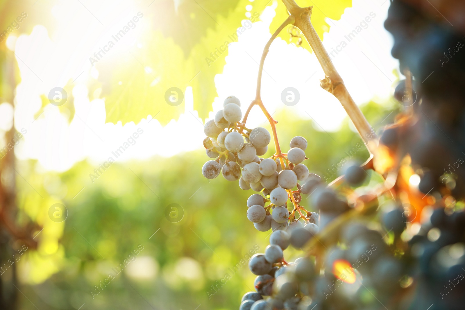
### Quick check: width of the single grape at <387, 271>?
Approx. 1.4 centimetres.

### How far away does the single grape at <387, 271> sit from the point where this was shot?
Approx. 18.8 centimetres.

